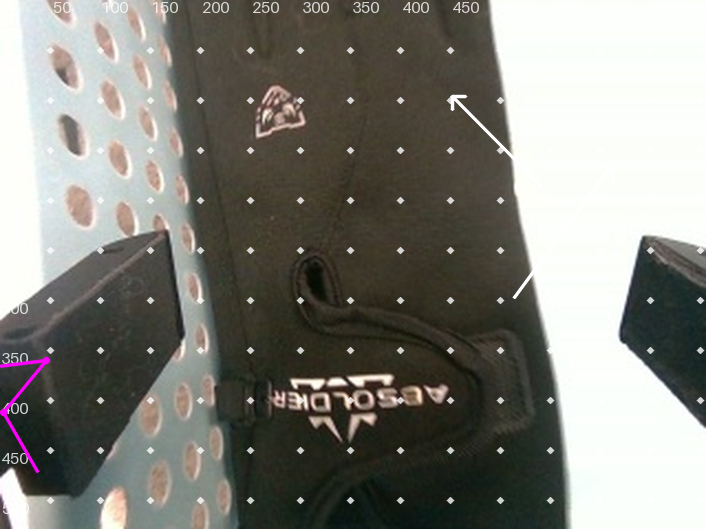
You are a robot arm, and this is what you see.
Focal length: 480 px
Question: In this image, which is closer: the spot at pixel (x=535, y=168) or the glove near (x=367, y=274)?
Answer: The glove near (x=367, y=274)

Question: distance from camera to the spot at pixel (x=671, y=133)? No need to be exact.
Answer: 153 mm

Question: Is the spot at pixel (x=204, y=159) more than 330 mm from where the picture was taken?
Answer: No

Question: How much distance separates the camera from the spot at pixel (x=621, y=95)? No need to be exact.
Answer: 155 mm

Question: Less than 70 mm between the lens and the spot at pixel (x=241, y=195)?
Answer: No

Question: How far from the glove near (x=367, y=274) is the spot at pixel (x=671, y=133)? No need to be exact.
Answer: 113 mm

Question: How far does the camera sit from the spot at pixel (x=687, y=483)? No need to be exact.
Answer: 142 mm

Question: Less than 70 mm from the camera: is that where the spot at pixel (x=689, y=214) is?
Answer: No

